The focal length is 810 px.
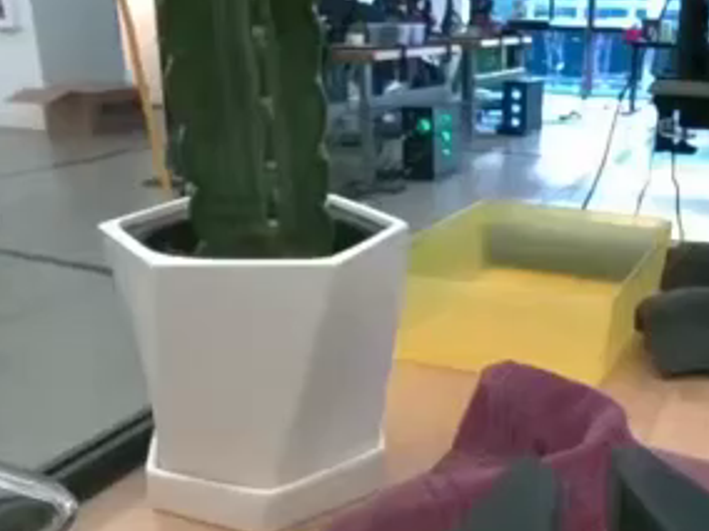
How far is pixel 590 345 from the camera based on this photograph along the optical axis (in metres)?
0.515

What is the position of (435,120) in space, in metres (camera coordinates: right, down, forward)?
(0.512, -0.887, 5.047)

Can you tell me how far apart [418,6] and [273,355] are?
15.986 feet

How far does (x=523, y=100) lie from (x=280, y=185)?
4.812m

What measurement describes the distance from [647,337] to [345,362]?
10.34 inches

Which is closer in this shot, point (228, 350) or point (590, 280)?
point (228, 350)

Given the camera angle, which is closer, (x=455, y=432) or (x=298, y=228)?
(x=298, y=228)

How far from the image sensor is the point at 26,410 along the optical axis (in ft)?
8.084

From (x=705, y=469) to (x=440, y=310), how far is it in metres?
0.234

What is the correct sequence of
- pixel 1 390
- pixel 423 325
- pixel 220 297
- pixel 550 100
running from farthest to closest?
pixel 550 100 > pixel 1 390 > pixel 423 325 > pixel 220 297

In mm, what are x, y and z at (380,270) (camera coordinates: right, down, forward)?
(14, 3, 393)

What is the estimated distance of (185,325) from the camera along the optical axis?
0.365 metres

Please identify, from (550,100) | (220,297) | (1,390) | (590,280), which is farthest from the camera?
(550,100)

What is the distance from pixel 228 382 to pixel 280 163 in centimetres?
10.1

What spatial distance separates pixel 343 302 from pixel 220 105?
10.1cm

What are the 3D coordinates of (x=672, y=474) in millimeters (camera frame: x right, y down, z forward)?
(37, 24, 88)

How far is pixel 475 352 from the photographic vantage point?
1.823ft

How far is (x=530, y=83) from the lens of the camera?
193.64 inches

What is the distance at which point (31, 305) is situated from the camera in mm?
3293

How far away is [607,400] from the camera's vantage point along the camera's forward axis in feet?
1.246

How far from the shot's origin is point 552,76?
15.916 feet

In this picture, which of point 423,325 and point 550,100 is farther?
point 550,100

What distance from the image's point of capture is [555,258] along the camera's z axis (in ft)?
2.472
